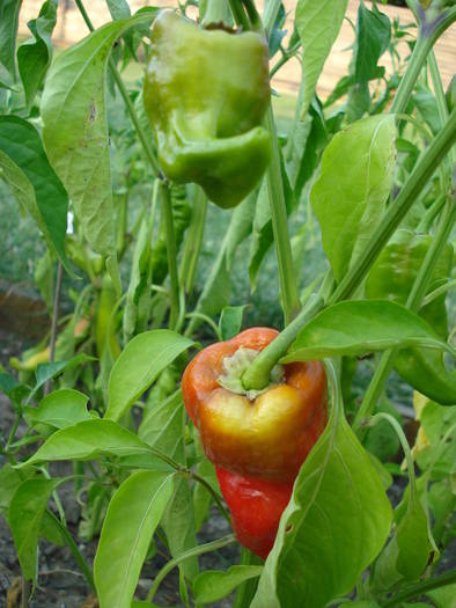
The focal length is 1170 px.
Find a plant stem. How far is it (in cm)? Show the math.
Position in the image: (281, 227)
Edges: (270, 104), (291, 320)
Apparent span = √((291 - 270)² + (320 - 104)²) = 217 px
Actual span ≈ 10.8 cm
Distance from the camera = focal length · actual span / apparent span = 1170 · 10.8 / 217 = 58.2 cm
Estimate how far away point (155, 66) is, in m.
0.469
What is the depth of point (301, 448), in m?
0.588
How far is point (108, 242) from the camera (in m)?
0.555
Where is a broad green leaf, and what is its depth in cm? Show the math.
Position in the image: (83, 130)
Edges: (83, 39), (95, 250)
Apparent span = √((95 - 83)² + (250 - 39)²) = 211 px
Actual span ≈ 9.8 cm
Distance from the camera = focal length · actual span / apparent span = 1170 · 9.8 / 211 = 54.3 cm
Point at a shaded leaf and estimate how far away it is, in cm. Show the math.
Position in the image: (328, 521)
Edges: (300, 602), (335, 373)
Apparent span = √((335 - 300)² + (602 - 373)²) = 232 px
Actual span ≈ 11.5 cm
Distance from the camera = focal length · actual span / apparent span = 1170 · 11.5 / 232 = 58.0 cm
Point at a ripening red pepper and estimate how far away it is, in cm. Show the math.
Position in the image: (256, 432)
Edges: (247, 330), (265, 555)
Apparent span = √((265 - 247)² + (555 - 330)²) = 226 px
Actual span ≈ 11.3 cm
Distance from the camera = focal length · actual span / apparent span = 1170 · 11.3 / 226 = 58.5 cm
